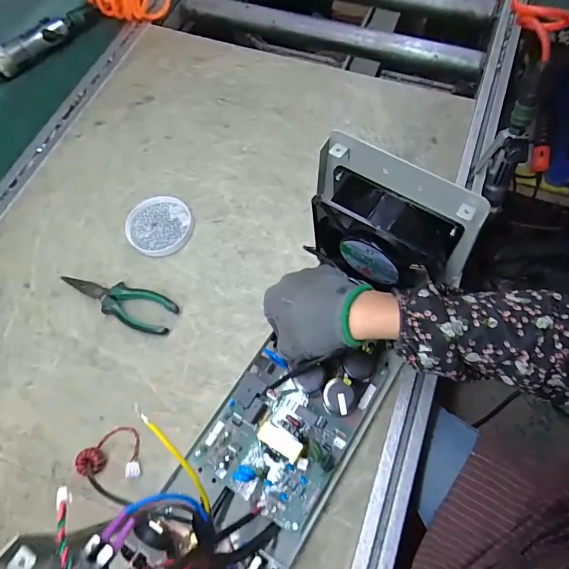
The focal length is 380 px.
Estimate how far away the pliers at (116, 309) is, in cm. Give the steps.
Edges: (61, 276), (177, 314)
True span across the view ≈ 15.8 cm
Apparent span = √((177 − 61)² + (314 − 276)²) = 122 px
Depth = focal length × true span ÷ apparent span = 380 × 15.8 ÷ 122 = 49.2 cm
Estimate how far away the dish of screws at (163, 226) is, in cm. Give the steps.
Edges: (125, 226), (193, 226)
True span across the view ≈ 9.6 cm
Apparent span = 193 − 125 = 68 px
Depth = focal length × true span ÷ apparent span = 380 × 9.6 ÷ 68 = 53.6 cm
